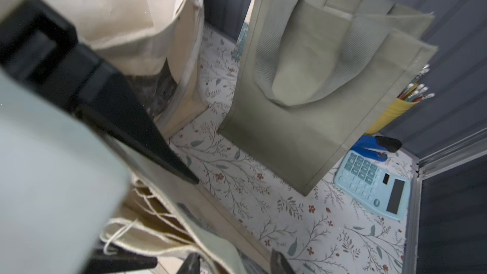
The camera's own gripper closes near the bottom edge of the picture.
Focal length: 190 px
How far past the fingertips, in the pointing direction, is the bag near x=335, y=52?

8.9 inches

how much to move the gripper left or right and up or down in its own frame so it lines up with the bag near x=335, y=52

right 5.1 inches and up 3.3 inches

